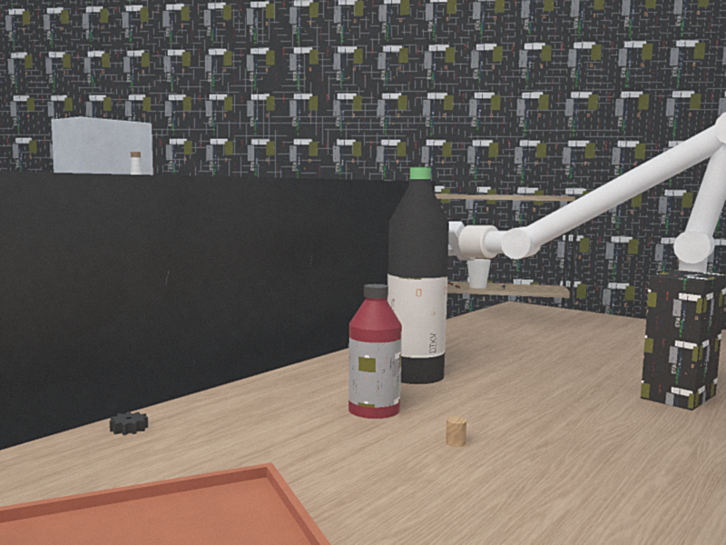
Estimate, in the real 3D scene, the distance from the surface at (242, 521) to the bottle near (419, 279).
Roughly 46.4 centimeters.

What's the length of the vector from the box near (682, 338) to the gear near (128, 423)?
Roughly 69.9 centimeters.

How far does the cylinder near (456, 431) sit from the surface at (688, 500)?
Roughly 23.3 centimeters.

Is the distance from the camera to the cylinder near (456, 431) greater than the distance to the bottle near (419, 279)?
No.

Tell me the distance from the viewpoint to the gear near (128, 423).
Roughly 74.7 centimeters.

